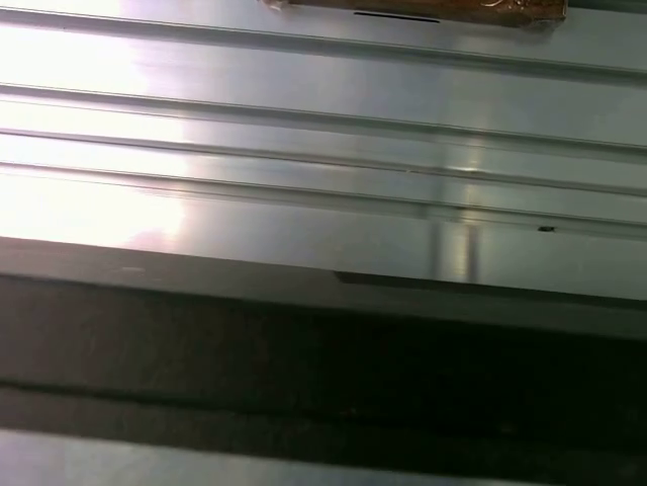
Q: More than 10 cm between the camera and point <405, 26>? True or false?
A: True.
Q: How far away from the viewer does point <557, 232> sit? (in centimeters) Reply in plain English.
A: From where the picture was taken, point <557, 232> is about 21 cm away.
Q: Distance between point <383, 209> and point <467, 101> please
(in centimeters) Reply in plain English.
A: Straight-line distance, point <383, 209> to point <467, 101>: 7 cm.
Q: distance camera point <262, 112>
(in centimeters) Reply in plain English.
A: Point <262, 112> has a depth from the camera of 21 cm.
Q: What's the depth to point <383, 209>? (in centimeters) Reply in plain English.
A: From the look of it, point <383, 209> is 21 cm from the camera.
Q: Need depth of point <450, 136> from the camera. (in centimeters) Reply in plain English.
A: From the look of it, point <450, 136> is 21 cm from the camera.
